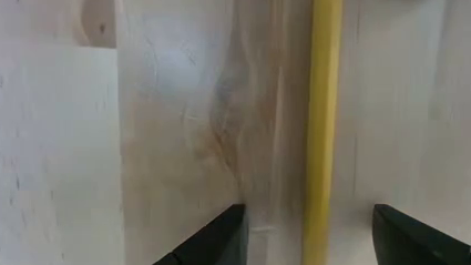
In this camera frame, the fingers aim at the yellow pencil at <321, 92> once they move up.
